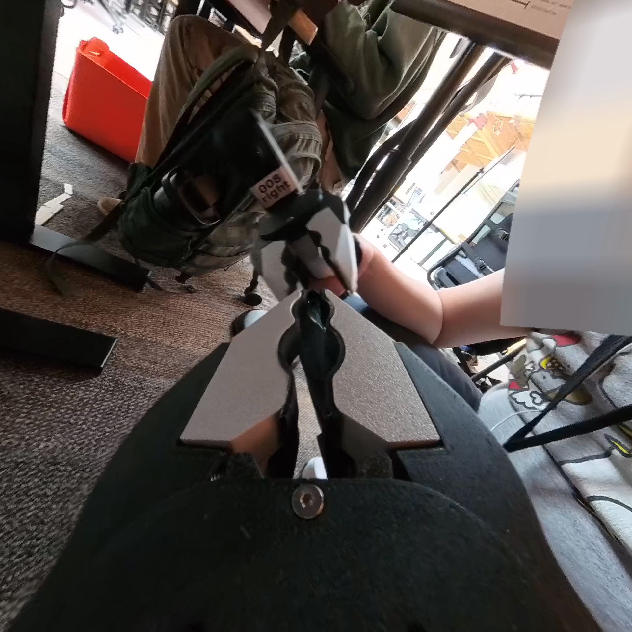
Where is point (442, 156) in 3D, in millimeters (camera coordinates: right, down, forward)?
(1648, -2080, 3452)

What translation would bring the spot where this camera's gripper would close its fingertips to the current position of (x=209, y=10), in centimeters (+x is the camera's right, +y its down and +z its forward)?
(-45.2, -128.4, 97.5)

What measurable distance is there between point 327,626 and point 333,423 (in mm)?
40

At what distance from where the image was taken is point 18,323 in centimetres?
46.0

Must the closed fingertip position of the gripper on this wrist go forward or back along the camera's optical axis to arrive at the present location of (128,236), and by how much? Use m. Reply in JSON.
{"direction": "forward", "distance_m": 0.382}

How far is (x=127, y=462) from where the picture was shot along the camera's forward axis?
2.37 inches

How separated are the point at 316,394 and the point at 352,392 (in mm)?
145

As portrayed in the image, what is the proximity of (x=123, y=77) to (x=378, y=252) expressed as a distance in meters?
1.528

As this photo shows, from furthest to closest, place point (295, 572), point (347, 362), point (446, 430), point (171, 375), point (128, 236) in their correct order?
point (171, 375) > point (128, 236) > point (347, 362) > point (446, 430) > point (295, 572)

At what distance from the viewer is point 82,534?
49 millimetres

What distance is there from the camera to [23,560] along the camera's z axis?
0.318 m

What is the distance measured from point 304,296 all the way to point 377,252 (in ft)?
0.797

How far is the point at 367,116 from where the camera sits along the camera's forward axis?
725mm

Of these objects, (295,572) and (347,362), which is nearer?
(295,572)

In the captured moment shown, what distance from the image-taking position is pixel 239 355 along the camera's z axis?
0.295 feet

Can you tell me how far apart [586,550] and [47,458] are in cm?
62.8

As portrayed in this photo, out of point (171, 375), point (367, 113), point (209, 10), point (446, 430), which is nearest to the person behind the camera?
point (446, 430)

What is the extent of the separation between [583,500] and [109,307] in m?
0.818

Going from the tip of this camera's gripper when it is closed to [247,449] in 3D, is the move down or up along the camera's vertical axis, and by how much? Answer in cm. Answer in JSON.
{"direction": "down", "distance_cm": 4.7}

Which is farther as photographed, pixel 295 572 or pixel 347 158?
pixel 347 158

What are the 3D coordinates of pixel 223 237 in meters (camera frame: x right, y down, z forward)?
(-0.195, -0.166, 0.559)

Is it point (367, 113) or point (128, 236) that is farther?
point (367, 113)

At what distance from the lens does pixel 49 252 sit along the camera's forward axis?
0.601 metres

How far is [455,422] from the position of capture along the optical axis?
68 millimetres

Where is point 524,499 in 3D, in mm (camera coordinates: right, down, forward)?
(42, 37, 54)

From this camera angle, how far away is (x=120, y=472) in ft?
0.192

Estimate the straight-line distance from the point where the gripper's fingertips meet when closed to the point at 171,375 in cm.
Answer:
56.4
